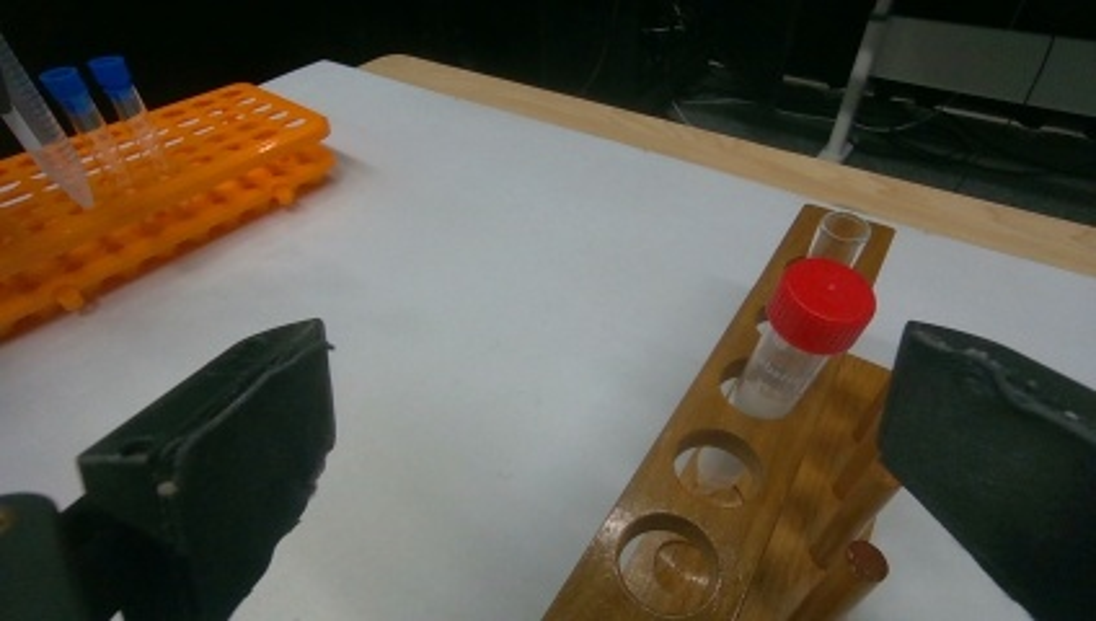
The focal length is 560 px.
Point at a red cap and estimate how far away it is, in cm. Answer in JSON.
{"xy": [820, 311], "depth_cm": 11.9}
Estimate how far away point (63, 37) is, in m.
0.819
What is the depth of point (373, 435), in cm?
25.6
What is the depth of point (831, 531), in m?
0.181
